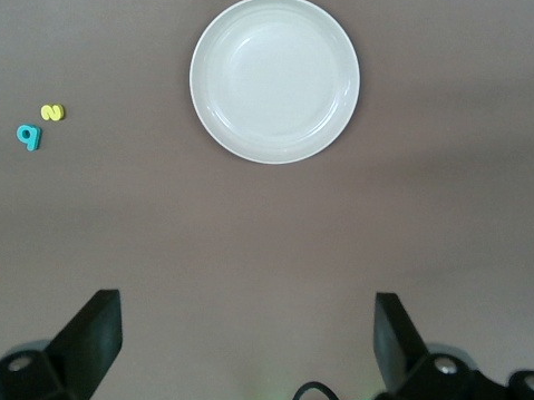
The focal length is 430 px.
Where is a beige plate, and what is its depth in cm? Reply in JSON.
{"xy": [274, 77], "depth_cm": 52.4}
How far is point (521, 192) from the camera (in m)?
0.56
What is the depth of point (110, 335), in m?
0.14
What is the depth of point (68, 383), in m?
0.11
